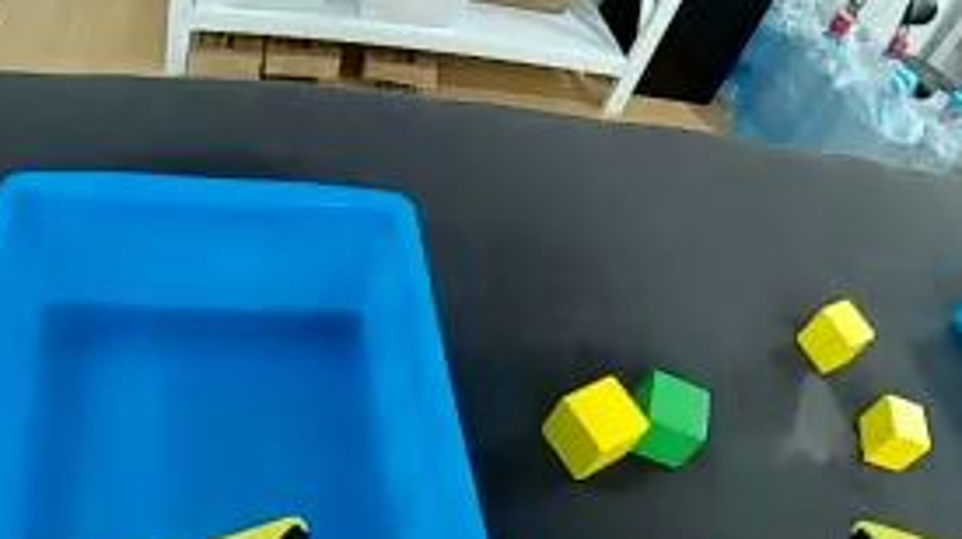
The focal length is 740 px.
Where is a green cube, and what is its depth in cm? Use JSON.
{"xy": [676, 407], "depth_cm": 33.4}
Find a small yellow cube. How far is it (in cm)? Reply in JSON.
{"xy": [897, 432], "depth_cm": 38.2}
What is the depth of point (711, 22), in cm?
189.4
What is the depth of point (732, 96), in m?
2.072
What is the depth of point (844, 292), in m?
0.503
